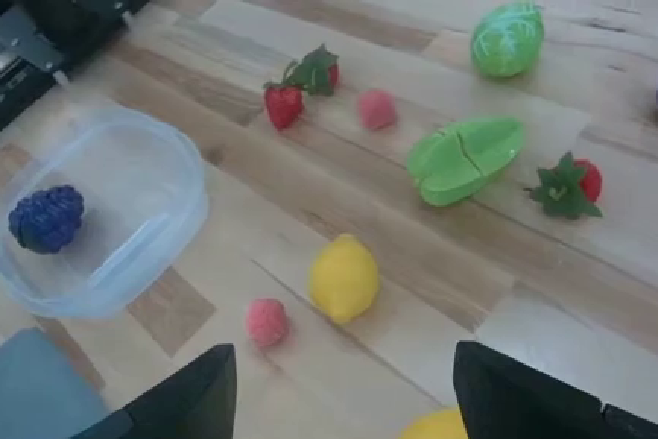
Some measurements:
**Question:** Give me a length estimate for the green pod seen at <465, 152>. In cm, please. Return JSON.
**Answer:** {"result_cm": 7.7}

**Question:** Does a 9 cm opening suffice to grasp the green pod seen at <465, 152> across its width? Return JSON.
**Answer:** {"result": true}

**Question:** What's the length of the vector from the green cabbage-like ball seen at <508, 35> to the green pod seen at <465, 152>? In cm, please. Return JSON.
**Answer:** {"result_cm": 10.3}

